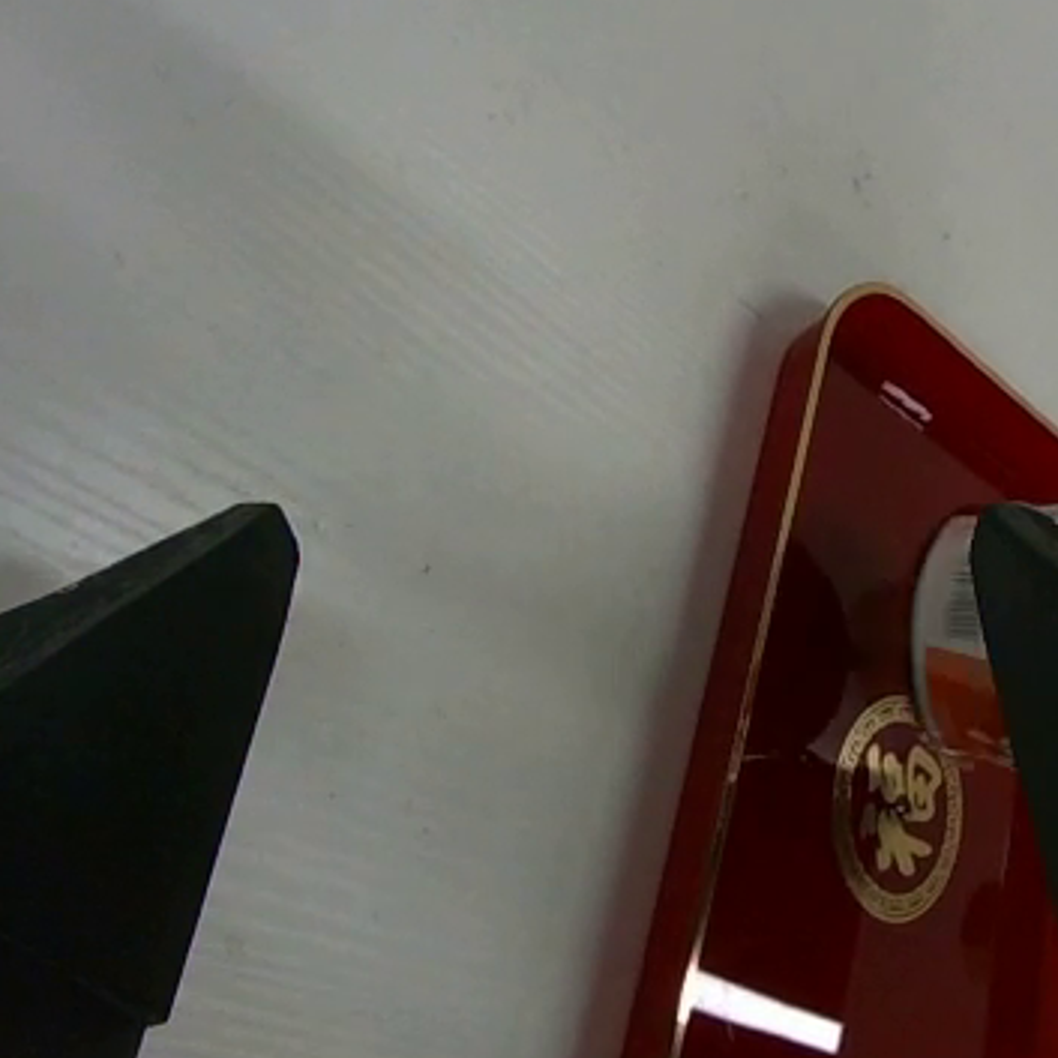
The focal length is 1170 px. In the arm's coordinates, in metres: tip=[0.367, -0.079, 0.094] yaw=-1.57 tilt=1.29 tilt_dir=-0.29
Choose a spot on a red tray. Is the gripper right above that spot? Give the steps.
Red tray: pixel (849, 945)
Going straight down, the gripper lands at: (318, 588)
Error right in the image ≈ 0.145 m
Error up in the image ≈ -0.073 m
Image right, in the arm's axes = (cos(yaw), sin(yaw)) = (cos(-1.57), sin(-1.57)) = (0.001, -1.000)
Image up, in the arm's axes = (-sin(yaw), cos(yaw)) = (1.000, 0.001)
Move = error right × image right + error up × image up = 0.145 × (0.001, -1.000) + (-0.073) × (1.000, 0.001) = (-0.073, -0.145) m
Goal = tip + move = (0.367, -0.079) + (-0.073, -0.145) = (0.294, -0.224) m
Distance to move = √((-0.073)² + (-0.145)²) = 0.162 m
Lined up (within 0.02 m)? 0.162 ≥ 0.02, so no
